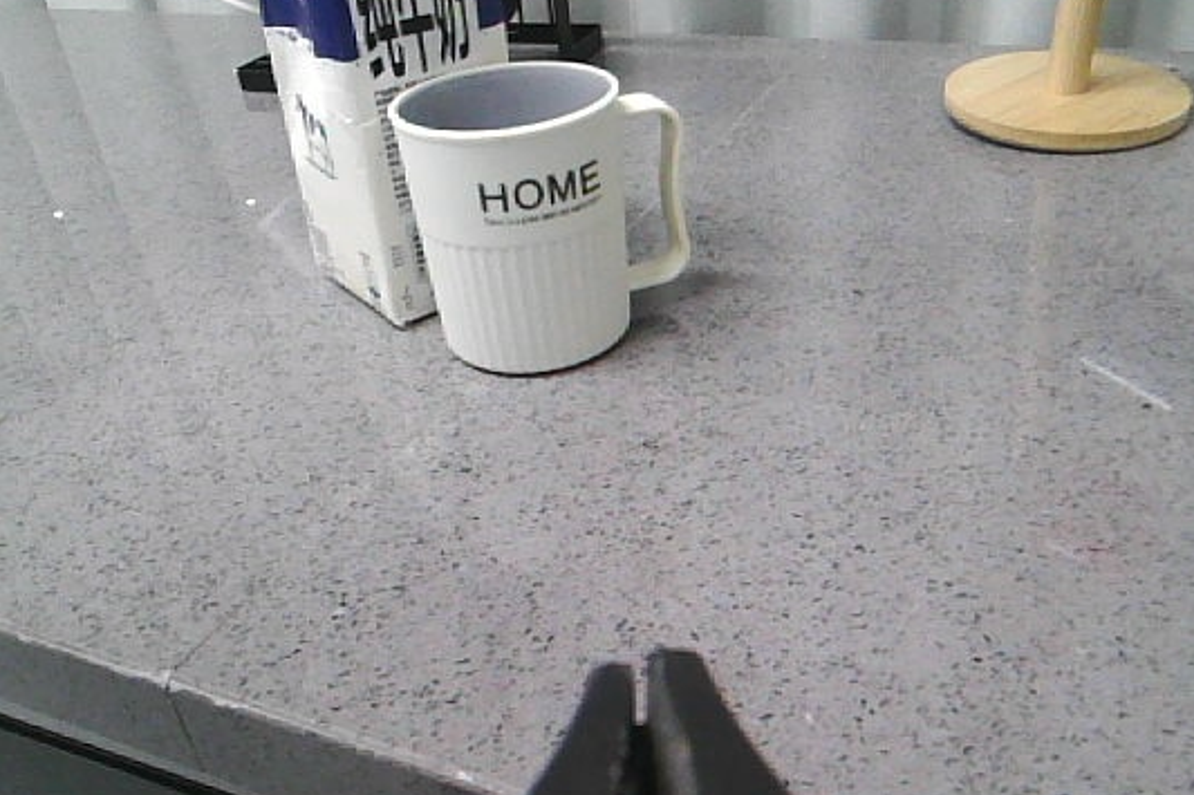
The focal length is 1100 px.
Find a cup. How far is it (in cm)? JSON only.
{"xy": [511, 148], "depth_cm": 36.5}
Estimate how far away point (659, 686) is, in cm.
10.6
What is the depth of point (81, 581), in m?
0.346
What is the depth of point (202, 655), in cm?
31.5
